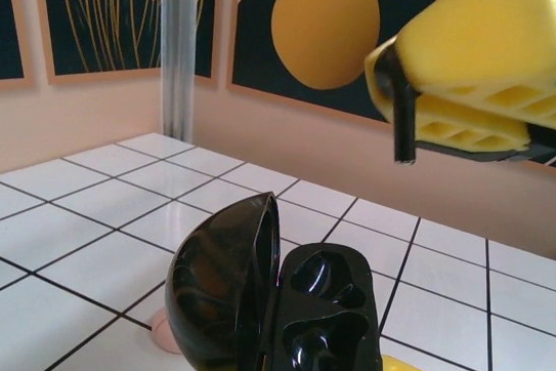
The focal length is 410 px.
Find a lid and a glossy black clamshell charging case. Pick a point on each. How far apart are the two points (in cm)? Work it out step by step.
Lid: pixel (221, 279), depth: about 6.5 cm
Glossy black clamshell charging case: pixel (305, 322), depth: about 7.5 cm
Difference across the image: about 1.6 cm
Depth difference = 7.5 - 6.5 = 1.0 cm
Straight-line distance = sqrt(difference across the image^2 + depth difference^2) = sqrt(1.6^2 + 1.0^2) = 1.9 cm
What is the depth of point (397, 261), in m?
0.490
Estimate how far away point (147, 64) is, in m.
0.680
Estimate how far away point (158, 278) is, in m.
0.384
